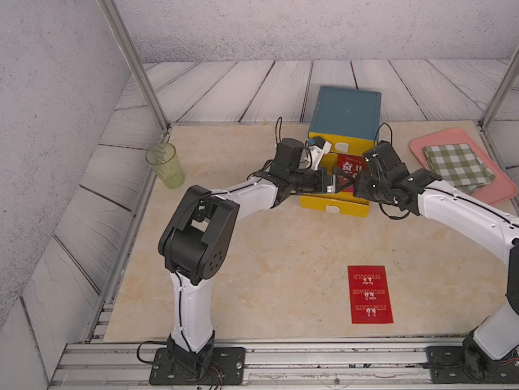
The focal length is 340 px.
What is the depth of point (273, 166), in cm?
79.5
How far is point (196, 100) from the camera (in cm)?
120.2
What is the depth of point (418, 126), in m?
1.245
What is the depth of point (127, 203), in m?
1.032
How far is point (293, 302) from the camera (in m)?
0.840
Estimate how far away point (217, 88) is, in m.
1.162
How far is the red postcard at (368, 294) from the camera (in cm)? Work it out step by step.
Actual span ≈ 10.3 cm
Endpoints: (348, 296), (389, 293)
Span in the image = √((389 - 348)² + (296 - 293)²) = 41 px
Distance from the camera = focal length × actual span / span in the image = 340 × 10.3 / 41 = 85.4 cm
